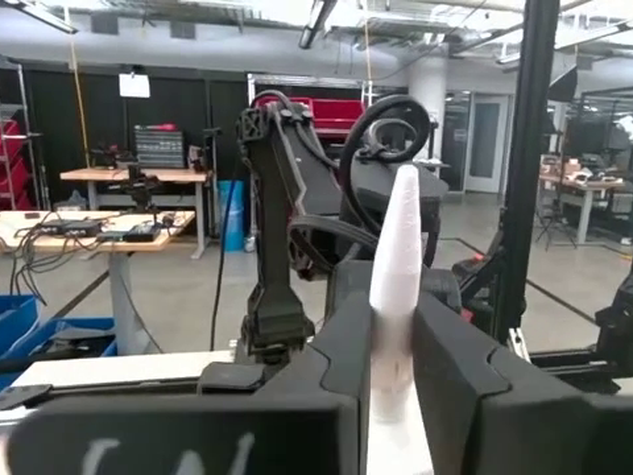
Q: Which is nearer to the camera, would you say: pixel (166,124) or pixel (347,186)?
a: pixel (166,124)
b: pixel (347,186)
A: b
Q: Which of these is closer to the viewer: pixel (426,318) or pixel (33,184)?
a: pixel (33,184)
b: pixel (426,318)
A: b
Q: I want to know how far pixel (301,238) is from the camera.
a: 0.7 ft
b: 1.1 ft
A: b
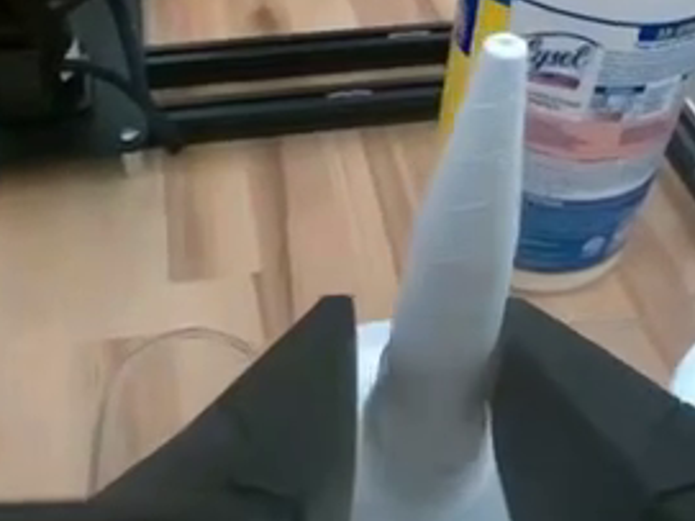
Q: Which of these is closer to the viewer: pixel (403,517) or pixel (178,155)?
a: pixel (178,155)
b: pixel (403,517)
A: b
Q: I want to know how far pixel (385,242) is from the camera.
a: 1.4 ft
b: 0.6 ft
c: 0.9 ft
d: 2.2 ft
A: a
